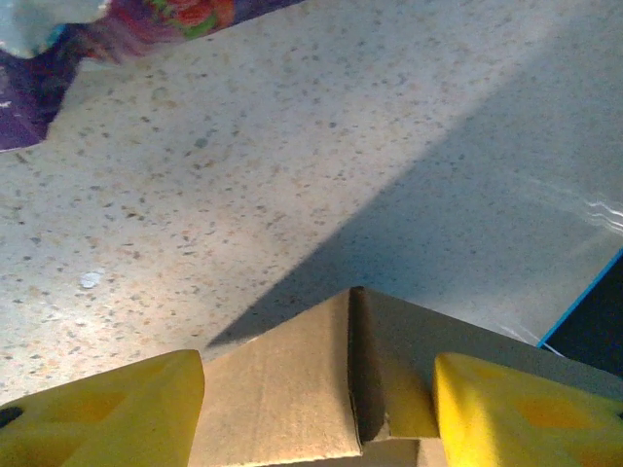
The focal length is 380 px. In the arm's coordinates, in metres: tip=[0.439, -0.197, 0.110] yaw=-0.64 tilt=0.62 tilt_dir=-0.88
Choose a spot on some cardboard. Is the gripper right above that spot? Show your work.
Cardboard: pixel (318, 391)
Spot straight below the gripper: (187, 206)
Gap right in the picture: about 0.003 m
Gap up in the picture: about -0.014 m
Picture right, in the arm's axes = (cos(yaw), sin(yaw)) = (cos(-0.64), sin(-0.64)) = (0.802, -0.597)
Picture up, in the arm's axes = (-sin(yaw), cos(yaw)) = (0.597, 0.802)
Move = gap right * picture right + gap up * picture up = 0.003 * (0.802, -0.597) + (-0.014) * (0.597, 0.802) = (-0.006, -0.013) m
New position = tip + move = (0.439, -0.197) + (-0.006, -0.013) = (0.433, -0.210) m
Length of the move = sqrt((-0.006)^2 + (-0.013)^2) = 0.014 m
Lined up (within 0.02 m)? 0.014 < 0.02, so yes
